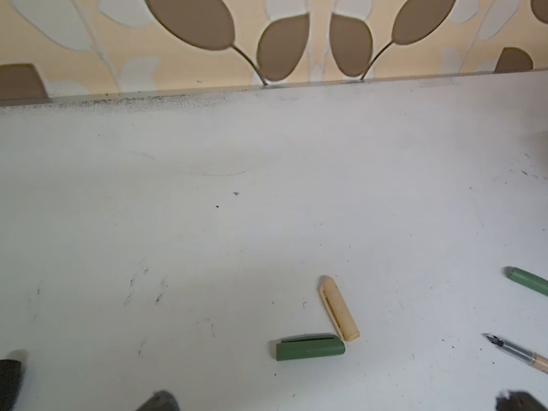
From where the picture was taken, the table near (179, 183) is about 395 millimetres away.
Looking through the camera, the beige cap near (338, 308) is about 291 millimetres away.
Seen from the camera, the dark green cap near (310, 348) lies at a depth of 272 millimetres.
